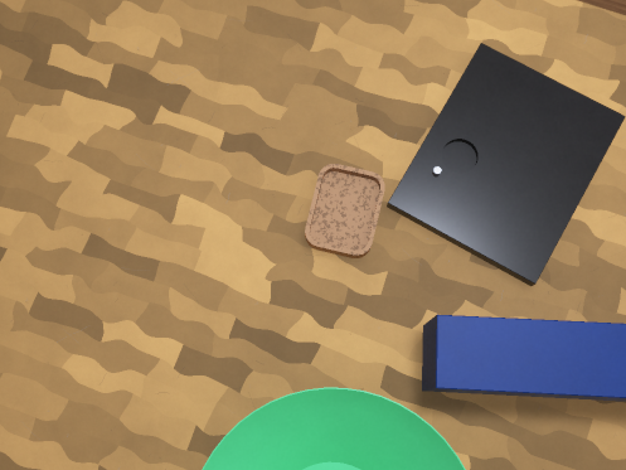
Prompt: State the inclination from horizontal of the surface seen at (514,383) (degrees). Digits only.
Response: 0

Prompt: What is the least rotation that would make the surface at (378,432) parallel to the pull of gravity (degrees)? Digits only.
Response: 42

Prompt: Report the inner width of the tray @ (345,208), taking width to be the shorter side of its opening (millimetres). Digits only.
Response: 59

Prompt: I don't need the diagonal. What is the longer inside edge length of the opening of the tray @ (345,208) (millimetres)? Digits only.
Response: 79

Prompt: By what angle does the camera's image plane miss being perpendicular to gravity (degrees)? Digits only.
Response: 13

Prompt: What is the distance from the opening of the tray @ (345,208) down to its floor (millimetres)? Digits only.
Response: 12

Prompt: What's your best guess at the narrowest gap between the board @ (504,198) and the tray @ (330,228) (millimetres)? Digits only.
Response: 6

